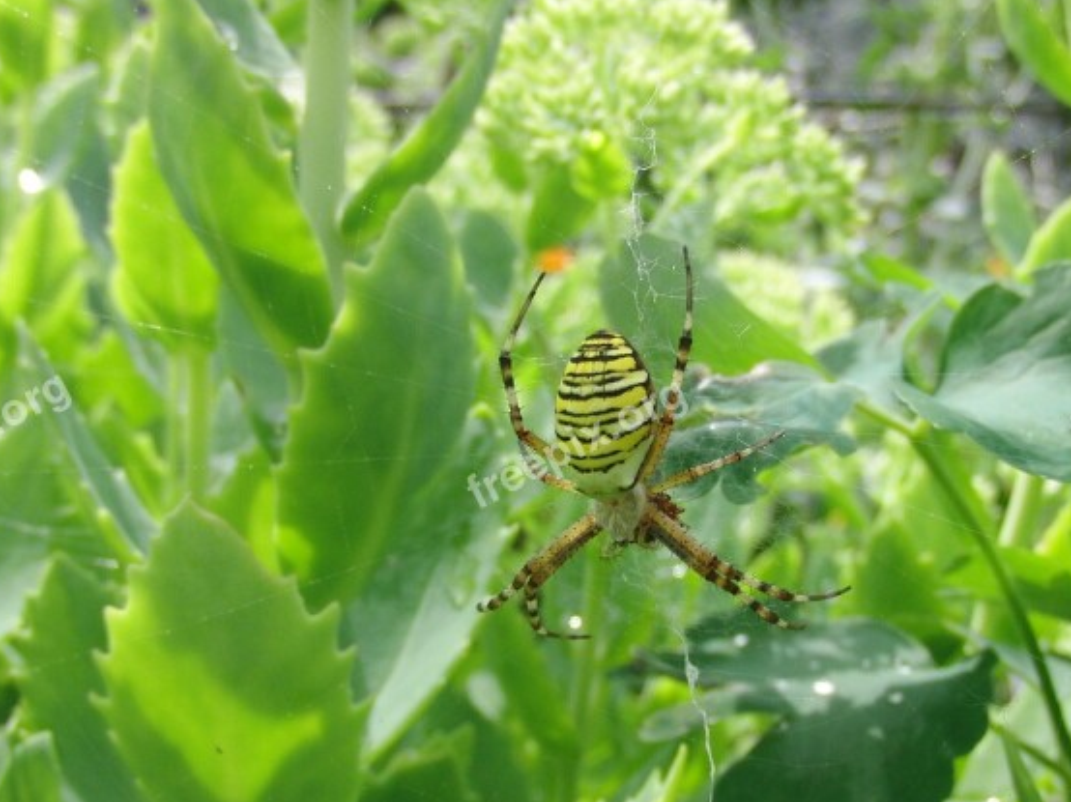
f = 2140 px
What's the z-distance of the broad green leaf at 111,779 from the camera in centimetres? 15.8 cm, roughly.
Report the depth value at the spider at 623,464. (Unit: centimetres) Estimated at 18.2 cm.
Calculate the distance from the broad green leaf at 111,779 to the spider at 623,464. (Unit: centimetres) Looks like 5.1 cm.
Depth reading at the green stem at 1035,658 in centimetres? Approximately 15.0 cm.
